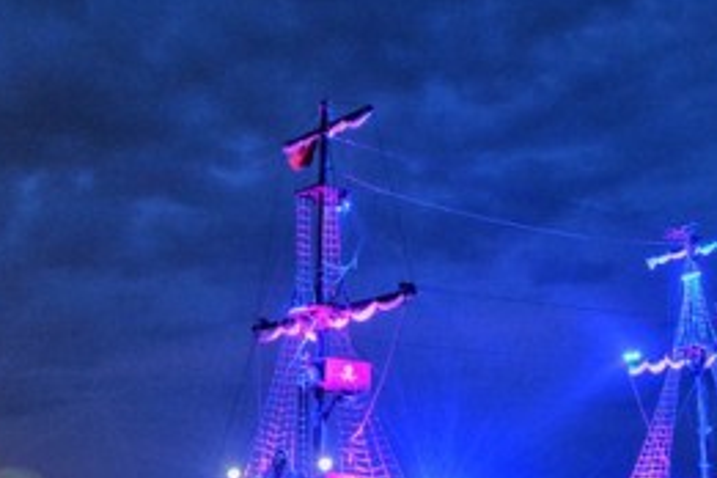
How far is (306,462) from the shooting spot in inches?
2447

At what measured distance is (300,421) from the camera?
66223mm

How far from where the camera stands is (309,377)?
6411 cm

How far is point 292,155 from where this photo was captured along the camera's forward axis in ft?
220

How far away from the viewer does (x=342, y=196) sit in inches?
2639

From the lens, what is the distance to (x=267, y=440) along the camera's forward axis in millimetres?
68791

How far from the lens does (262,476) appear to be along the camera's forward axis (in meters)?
64.9
